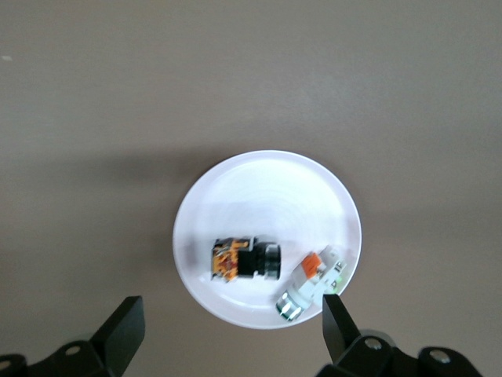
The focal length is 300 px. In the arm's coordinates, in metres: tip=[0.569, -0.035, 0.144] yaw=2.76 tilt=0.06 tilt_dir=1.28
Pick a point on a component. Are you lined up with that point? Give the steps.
Component: at (238, 257)
Going straight down, the gripper lands at: (239, 222)
Offset right in the picture ~ -0.002 m
Offset up in the picture ~ -0.027 m
Picture right, in the arm's axes = (cos(yaw), sin(yaw)) = (cos(2.76), sin(2.76)) = (-0.928, 0.372)
Picture up, in the arm's axes = (-sin(yaw), cos(yaw)) = (-0.372, -0.928)
Move = offset right * picture right + offset up * picture up = -0.002 * (-0.928, 0.372) + (-0.027) * (-0.372, -0.928) = (0.012, 0.024) m
New position = tip + move = (0.569, -0.035) + (0.012, 0.024) = (0.581, -0.011) m
Length of the move = sqrt(0.012**2 + 0.024**2) = 0.027 m
Lined up (within 0.02 m)? 0.027 >= 0.02, so no
